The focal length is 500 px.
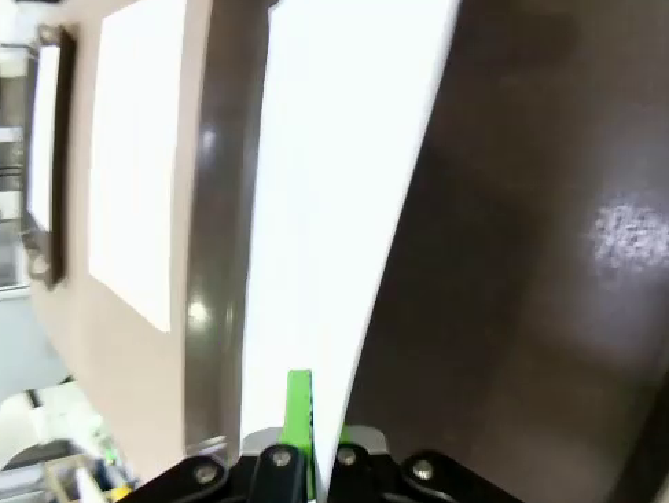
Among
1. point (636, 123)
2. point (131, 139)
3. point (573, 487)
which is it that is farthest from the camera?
point (131, 139)

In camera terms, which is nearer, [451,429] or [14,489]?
[451,429]

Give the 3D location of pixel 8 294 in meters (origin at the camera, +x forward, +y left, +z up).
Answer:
(3.834, 2.972, -0.401)

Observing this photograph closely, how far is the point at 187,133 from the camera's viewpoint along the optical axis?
355 mm

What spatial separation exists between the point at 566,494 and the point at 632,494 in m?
0.030

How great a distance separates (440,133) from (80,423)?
0.957 m

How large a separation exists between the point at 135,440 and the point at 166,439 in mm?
107

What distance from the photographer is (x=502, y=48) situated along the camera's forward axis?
17.0 centimetres

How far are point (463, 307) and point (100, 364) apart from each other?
1.748 ft

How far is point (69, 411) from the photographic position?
33.70 inches

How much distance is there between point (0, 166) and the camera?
3570 mm

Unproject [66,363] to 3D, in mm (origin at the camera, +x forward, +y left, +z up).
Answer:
(737, 451, -191)

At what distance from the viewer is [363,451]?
4.10 inches

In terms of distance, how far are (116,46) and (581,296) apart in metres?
0.497

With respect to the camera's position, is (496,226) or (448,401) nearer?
(496,226)

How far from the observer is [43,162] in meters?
0.715

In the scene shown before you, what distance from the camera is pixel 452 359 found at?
0.200 meters

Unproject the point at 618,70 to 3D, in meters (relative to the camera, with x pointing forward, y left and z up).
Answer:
(0.140, -0.096, 0.060)

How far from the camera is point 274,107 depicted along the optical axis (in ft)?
0.883

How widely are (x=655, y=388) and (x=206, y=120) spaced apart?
0.265 m

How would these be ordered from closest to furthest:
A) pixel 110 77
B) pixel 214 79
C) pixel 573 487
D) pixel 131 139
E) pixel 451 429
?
pixel 573 487
pixel 451 429
pixel 214 79
pixel 131 139
pixel 110 77

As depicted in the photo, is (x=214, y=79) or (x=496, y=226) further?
(x=214, y=79)

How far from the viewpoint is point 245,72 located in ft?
0.917
